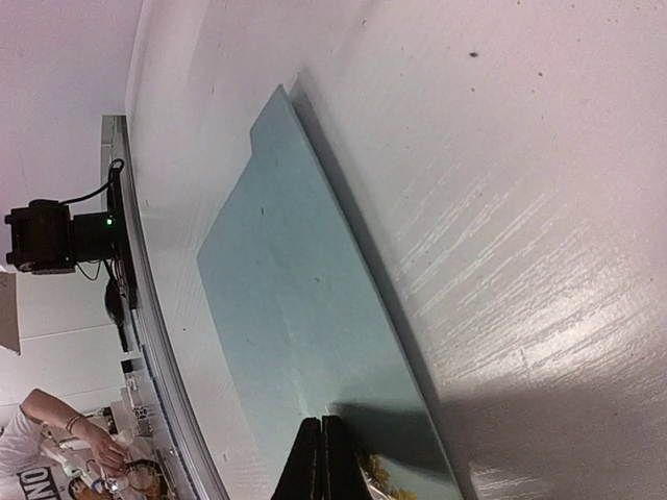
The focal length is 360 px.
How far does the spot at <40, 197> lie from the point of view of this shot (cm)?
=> 50.7 centimetres
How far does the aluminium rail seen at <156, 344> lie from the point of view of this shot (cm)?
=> 32.1 centimetres
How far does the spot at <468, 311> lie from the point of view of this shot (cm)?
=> 6.0 centimetres
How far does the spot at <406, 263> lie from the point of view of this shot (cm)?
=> 7.1 centimetres
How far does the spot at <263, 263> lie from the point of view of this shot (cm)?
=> 12.0 centimetres
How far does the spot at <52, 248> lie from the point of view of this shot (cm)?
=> 33.3 centimetres
